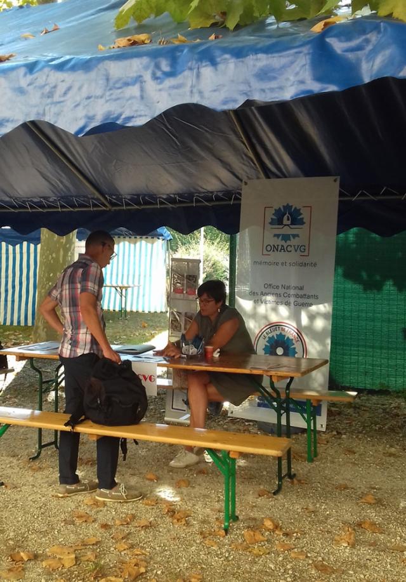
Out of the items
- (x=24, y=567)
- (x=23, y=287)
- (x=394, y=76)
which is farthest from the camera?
(x=23, y=287)

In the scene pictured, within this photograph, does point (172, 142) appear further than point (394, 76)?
Yes

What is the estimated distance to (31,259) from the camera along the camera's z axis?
47.9 feet

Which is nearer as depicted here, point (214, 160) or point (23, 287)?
point (214, 160)

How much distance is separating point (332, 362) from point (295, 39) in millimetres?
5672

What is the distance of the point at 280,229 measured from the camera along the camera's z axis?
5.53 meters

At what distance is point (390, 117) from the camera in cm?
443

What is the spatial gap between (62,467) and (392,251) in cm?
519

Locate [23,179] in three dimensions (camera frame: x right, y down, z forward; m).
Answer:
(-2.06, -1.27, 6.70)

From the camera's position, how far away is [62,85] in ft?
10.2

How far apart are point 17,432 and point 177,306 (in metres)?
2.14

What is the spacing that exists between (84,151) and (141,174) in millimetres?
721

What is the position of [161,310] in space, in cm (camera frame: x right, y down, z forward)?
(-126, 58, 1777)

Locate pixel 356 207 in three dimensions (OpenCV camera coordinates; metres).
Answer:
(1.60, -0.87, 6.13)

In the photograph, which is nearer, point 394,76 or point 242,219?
point 394,76

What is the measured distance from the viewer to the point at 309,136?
16.3 feet

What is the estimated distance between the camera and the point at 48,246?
10867 millimetres

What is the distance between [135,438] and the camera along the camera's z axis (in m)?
3.69

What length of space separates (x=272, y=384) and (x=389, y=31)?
2671 millimetres

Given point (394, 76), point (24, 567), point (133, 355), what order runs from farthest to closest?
point (133, 355) > point (24, 567) > point (394, 76)

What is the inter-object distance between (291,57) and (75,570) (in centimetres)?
277

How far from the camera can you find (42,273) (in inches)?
431

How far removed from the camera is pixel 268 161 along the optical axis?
220 inches
